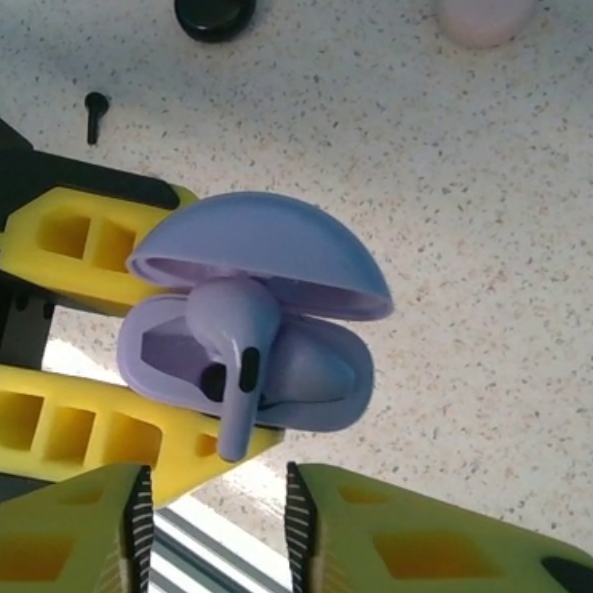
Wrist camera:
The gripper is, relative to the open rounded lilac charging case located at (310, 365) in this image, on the left.
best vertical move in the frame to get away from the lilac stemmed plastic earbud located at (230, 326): down
